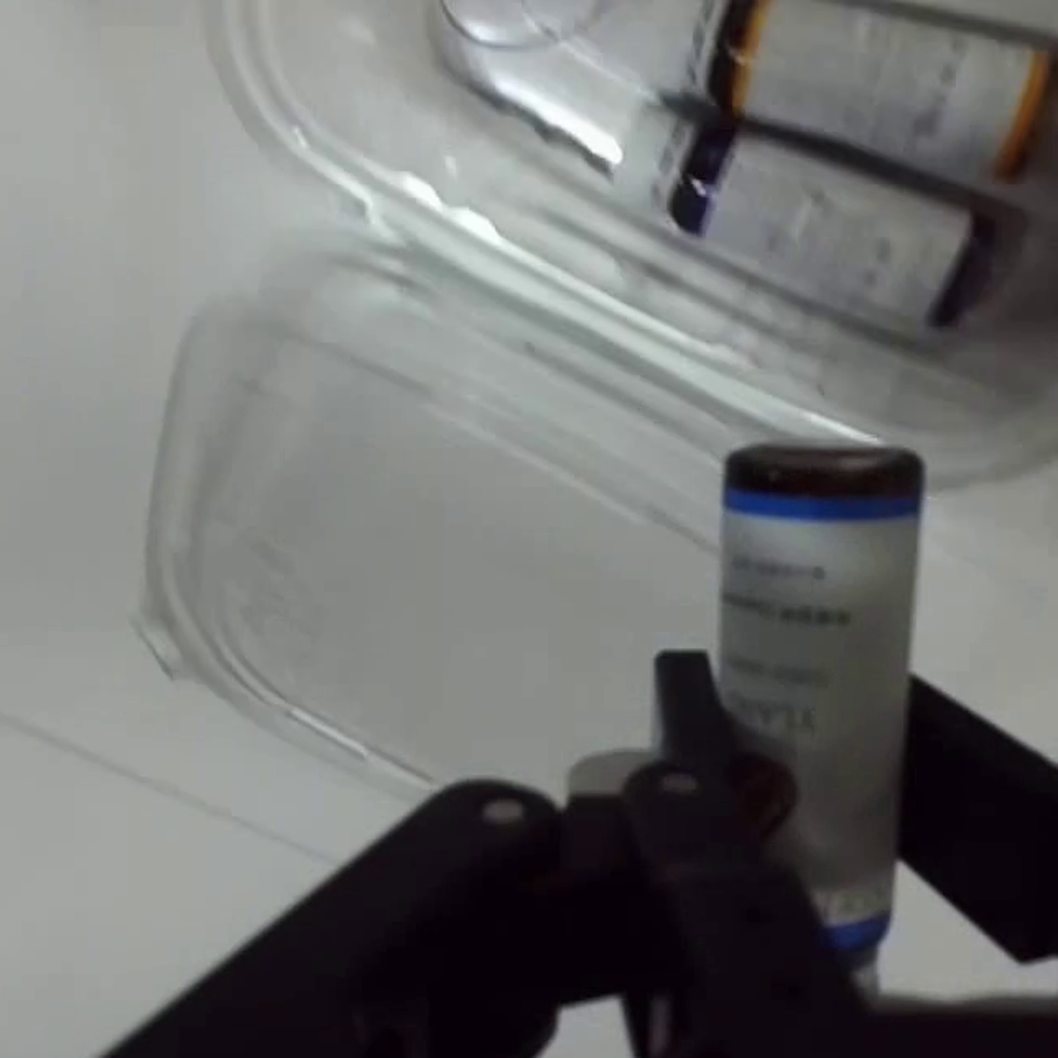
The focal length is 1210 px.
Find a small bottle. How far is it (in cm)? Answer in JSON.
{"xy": [821, 626], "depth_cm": 14.2}
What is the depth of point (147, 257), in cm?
31.0
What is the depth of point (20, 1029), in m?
0.461
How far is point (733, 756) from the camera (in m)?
0.146
